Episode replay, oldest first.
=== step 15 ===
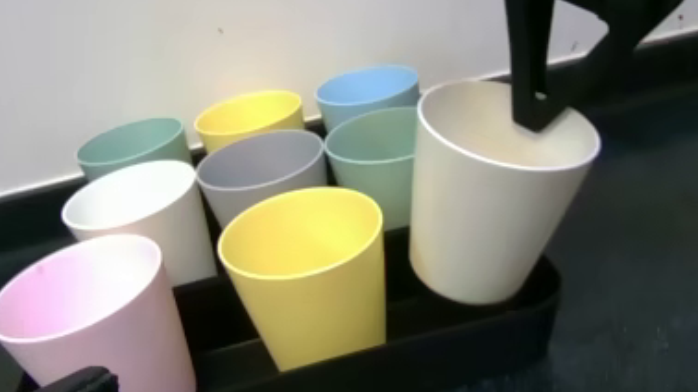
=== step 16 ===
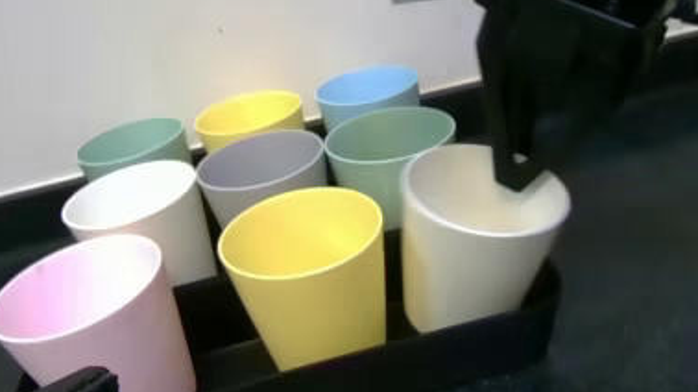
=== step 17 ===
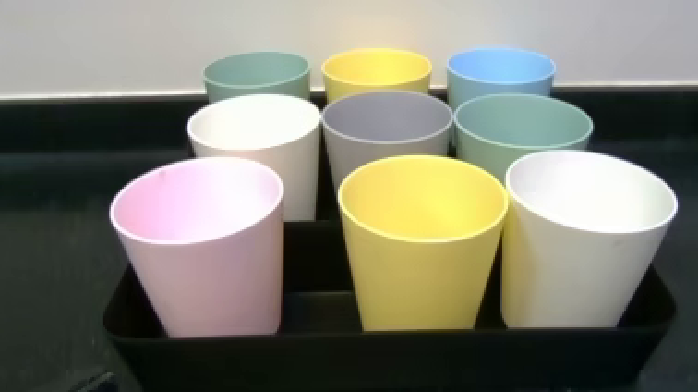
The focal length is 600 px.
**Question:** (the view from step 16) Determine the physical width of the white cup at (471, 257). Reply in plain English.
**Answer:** The width across the white cup at (471, 257) works out to 6.9 cm.

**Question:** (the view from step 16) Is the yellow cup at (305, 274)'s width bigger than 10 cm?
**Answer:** no

